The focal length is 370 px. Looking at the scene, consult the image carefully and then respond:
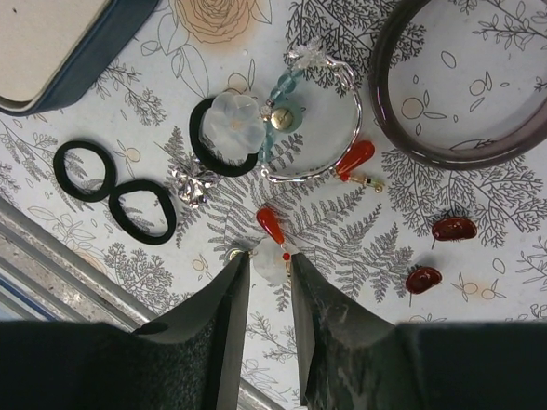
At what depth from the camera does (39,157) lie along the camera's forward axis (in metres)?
0.217

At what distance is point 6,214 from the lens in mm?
241

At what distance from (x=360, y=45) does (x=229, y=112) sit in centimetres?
6.3

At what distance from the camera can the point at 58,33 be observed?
0.147 m

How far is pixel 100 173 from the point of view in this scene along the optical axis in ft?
0.688

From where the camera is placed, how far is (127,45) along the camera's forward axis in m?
0.177

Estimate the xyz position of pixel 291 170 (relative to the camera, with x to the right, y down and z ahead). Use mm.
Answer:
(9, -17, 181)

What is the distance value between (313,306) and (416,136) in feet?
0.344

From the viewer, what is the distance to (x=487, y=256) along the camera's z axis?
17.3cm

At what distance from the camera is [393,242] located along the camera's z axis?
0.598 ft

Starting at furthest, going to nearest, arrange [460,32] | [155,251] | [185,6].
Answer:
[155,251] > [185,6] > [460,32]

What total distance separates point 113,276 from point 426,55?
220mm

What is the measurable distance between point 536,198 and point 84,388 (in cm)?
18.5

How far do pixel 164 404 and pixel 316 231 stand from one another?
0.153 meters

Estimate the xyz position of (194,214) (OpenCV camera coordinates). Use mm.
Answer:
(-44, 5, 205)

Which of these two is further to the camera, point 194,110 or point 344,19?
point 194,110

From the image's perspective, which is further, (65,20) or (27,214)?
(27,214)

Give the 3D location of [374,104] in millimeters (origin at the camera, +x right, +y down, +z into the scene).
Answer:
(42, -42, 153)

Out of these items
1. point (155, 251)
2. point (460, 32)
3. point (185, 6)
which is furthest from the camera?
point (155, 251)

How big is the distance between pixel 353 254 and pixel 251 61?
0.107 m

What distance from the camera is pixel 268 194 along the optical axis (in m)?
0.189

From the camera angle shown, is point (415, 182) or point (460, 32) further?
point (415, 182)

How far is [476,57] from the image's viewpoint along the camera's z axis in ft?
0.475
